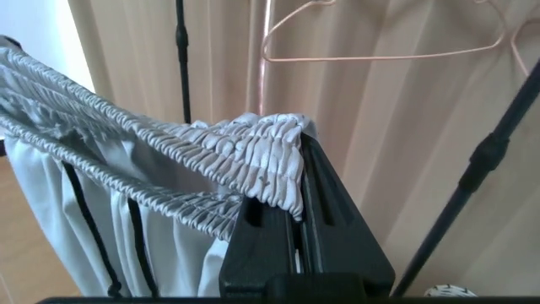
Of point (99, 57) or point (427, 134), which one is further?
point (99, 57)

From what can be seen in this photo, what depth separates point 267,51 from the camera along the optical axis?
728 mm

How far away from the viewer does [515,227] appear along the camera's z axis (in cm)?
59.1

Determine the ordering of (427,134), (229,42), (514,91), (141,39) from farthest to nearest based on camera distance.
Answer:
(141,39) > (229,42) > (427,134) > (514,91)

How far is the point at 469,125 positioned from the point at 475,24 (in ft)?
0.62

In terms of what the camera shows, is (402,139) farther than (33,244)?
No

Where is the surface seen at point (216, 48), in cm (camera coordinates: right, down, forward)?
(-14.6, -29.8, 78.1)

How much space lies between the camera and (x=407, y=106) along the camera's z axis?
602mm

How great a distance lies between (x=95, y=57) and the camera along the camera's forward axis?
3.968 ft

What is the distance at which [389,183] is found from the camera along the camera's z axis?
723 mm

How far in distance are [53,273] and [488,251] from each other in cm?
137.8

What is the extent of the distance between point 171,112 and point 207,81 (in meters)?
0.28

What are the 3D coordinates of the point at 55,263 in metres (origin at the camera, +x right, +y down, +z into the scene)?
(-0.806, 0.421, 1.030)

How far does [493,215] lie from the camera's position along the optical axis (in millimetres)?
604

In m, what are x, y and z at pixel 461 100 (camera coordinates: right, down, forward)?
(0.381, -0.103, 0.534)

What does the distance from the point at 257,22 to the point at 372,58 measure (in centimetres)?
31.3

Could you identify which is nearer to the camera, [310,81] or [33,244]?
[310,81]

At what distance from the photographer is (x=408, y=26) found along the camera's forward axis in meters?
0.53

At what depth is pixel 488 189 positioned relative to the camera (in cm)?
58.5

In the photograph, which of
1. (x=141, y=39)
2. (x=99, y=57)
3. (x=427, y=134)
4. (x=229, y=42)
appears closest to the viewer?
(x=427, y=134)

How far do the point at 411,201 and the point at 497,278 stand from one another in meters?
0.27

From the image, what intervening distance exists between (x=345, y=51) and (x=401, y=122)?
0.21 metres

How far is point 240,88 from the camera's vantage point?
32.78 inches
